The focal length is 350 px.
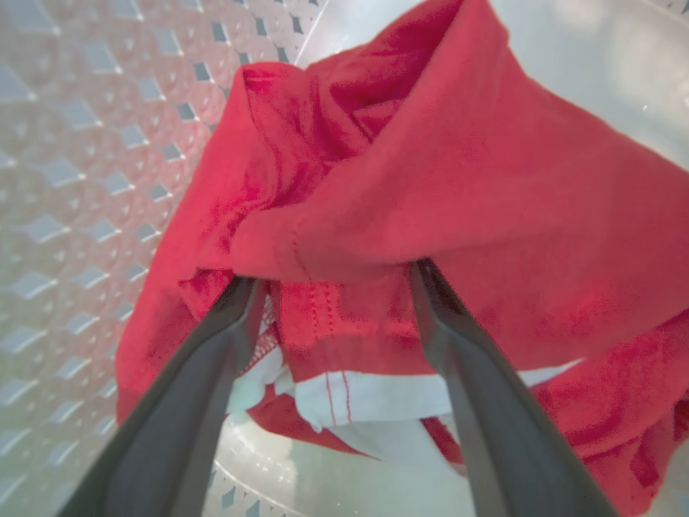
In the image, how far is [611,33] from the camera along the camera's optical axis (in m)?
0.14

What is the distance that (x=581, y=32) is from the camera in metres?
0.14

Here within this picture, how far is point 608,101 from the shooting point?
148 millimetres

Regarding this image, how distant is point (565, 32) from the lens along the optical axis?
0.471 ft

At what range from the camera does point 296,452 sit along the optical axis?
155 mm

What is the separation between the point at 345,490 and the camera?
15.8 centimetres

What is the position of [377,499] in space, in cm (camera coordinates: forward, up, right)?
(15.9, -10.8, 1.5)

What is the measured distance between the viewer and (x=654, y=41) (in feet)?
0.45

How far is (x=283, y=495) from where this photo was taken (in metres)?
0.15

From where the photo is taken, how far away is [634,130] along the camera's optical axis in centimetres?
14.8
